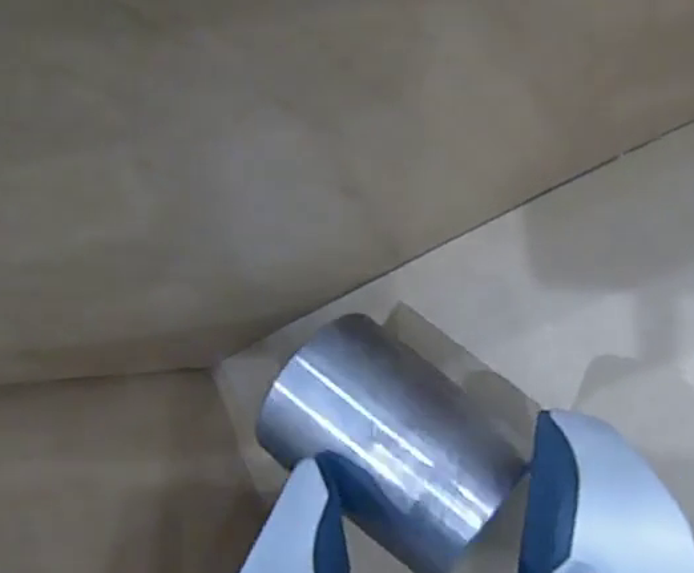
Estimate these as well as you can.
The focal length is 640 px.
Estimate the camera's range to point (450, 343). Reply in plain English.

Depth: 16.3 cm.

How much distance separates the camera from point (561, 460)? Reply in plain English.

It's roughly 10.1 cm from the lens.

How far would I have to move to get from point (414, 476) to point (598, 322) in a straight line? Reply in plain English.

That's roughly 5.8 cm.

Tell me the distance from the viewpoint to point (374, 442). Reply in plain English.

Estimated at 13.0 cm.

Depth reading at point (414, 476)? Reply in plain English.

Looks like 12.8 cm.

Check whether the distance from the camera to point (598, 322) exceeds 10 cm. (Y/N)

Y

